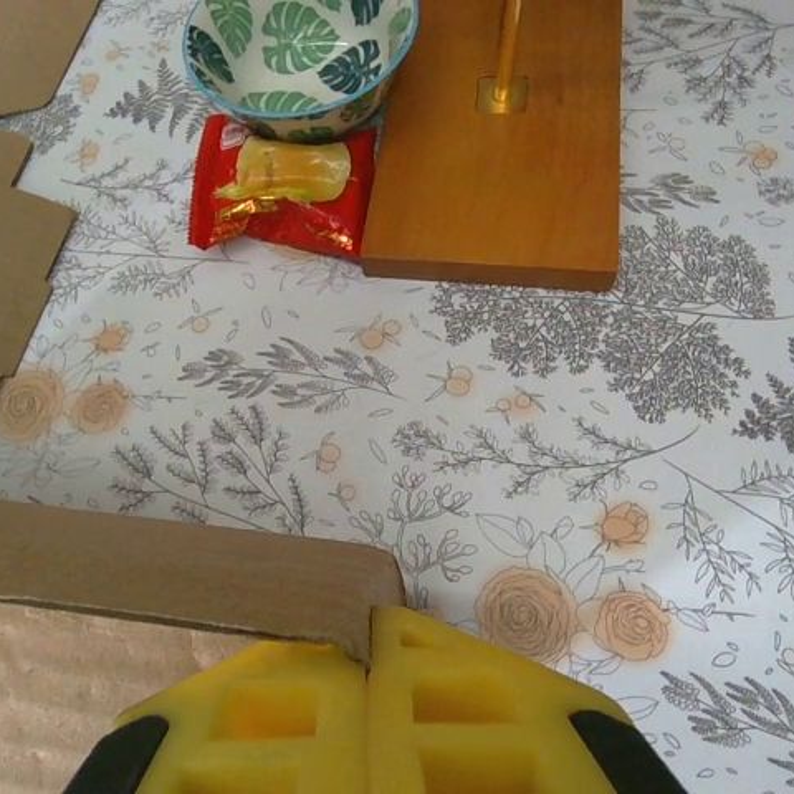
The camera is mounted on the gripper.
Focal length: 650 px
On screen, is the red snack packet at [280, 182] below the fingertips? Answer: No.
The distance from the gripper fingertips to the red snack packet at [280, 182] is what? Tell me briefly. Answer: Right now, the red snack packet at [280, 182] is 279 mm from the gripper tips.
